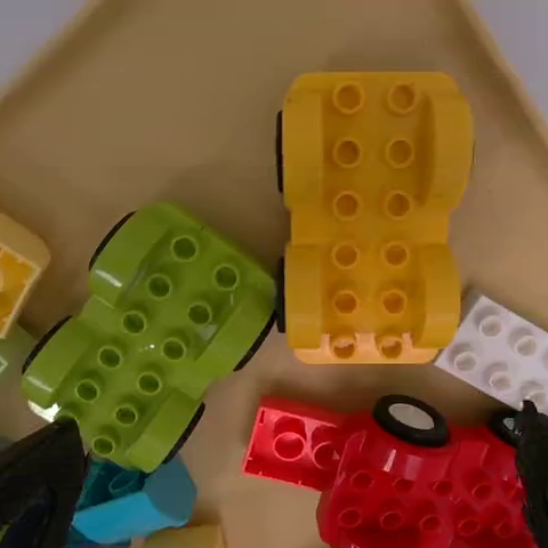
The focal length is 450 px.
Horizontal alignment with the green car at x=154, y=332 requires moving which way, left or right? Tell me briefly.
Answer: The green car at x=154, y=332? left.
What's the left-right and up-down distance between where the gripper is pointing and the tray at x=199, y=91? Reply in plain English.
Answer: Needs 1.4 inches to the left and 2.5 inches up to point at the tray at x=199, y=91.
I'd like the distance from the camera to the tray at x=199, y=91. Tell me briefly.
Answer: It's roughly 6.1 inches from the lens.
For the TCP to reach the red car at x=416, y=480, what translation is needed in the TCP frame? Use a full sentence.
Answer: Shift 1.5 inches to the right, 2.1 inches down and 1.3 inches forward.
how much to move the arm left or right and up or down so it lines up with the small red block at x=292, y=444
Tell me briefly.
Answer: Translate 0.1 inches to the left and 2.5 inches down.
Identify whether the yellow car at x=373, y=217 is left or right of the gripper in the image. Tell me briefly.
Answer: Pretty sure it's right.
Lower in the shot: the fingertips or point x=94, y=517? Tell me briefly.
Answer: Point x=94, y=517 is lower in the shot.
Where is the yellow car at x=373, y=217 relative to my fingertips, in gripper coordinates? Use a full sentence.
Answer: Move the gripper 0.9 inches to the right, 1.1 inches up and 2.6 inches forward.
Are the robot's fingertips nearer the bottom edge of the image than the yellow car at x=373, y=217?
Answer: Yes.
